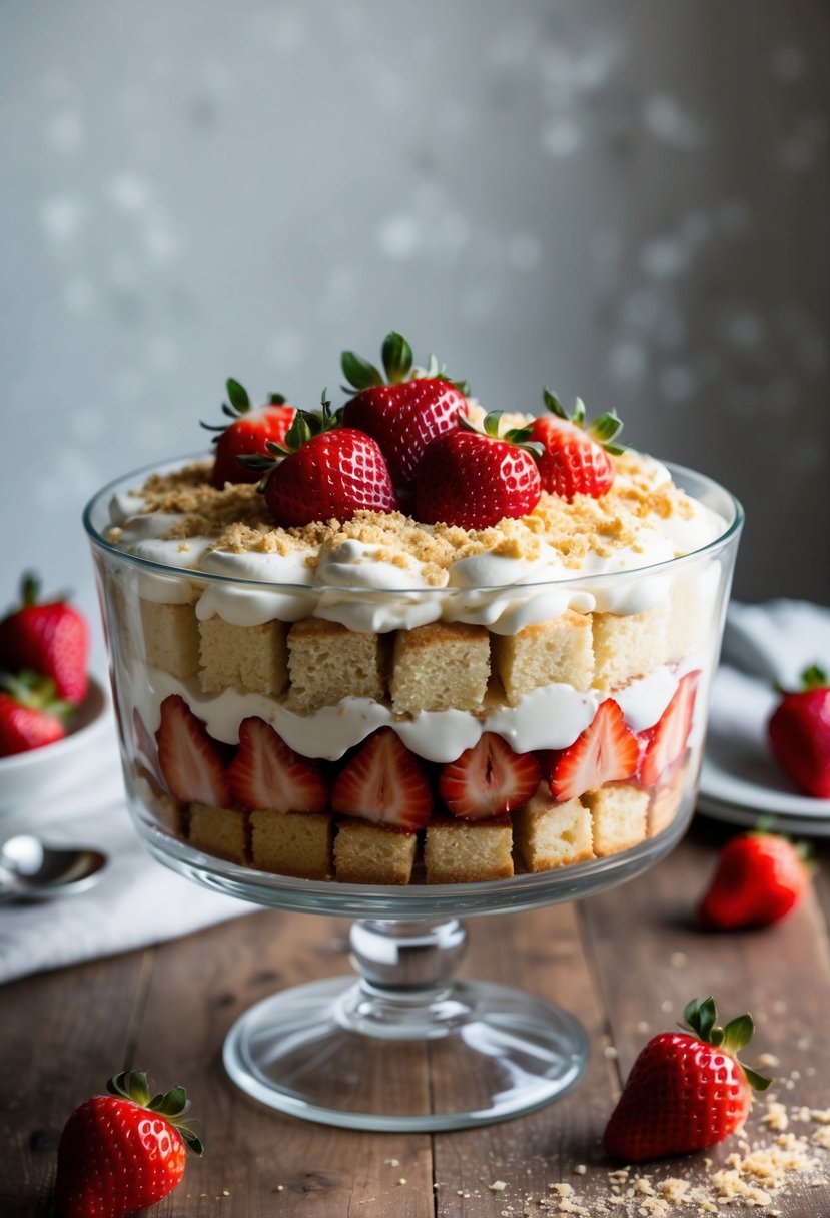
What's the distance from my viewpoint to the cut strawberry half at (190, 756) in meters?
0.655
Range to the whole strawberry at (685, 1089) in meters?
0.663
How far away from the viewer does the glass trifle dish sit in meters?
0.620
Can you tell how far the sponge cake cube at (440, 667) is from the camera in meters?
0.616
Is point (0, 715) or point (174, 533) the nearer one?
point (174, 533)
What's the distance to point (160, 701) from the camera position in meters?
0.661
